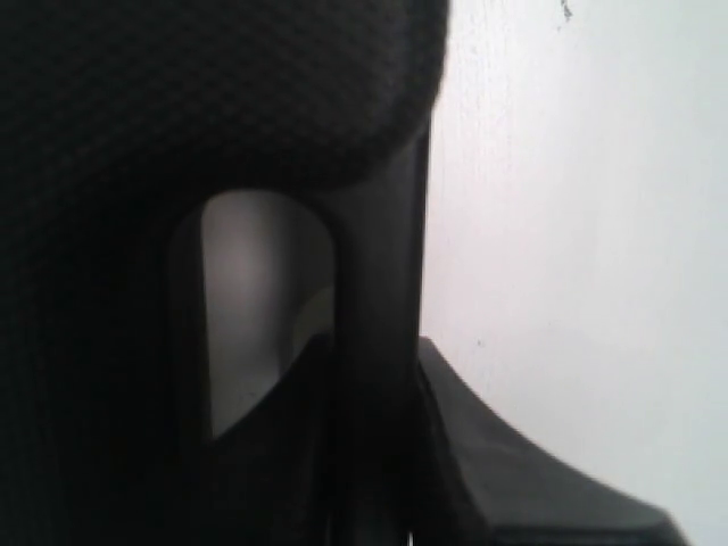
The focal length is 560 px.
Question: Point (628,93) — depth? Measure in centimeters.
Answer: 12.5 cm

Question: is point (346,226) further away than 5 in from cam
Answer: No

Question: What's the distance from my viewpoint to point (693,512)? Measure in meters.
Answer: 0.159 m

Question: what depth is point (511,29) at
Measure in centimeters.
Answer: 11.8 cm

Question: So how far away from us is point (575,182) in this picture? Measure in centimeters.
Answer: 12.9 cm

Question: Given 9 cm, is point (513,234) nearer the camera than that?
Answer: No

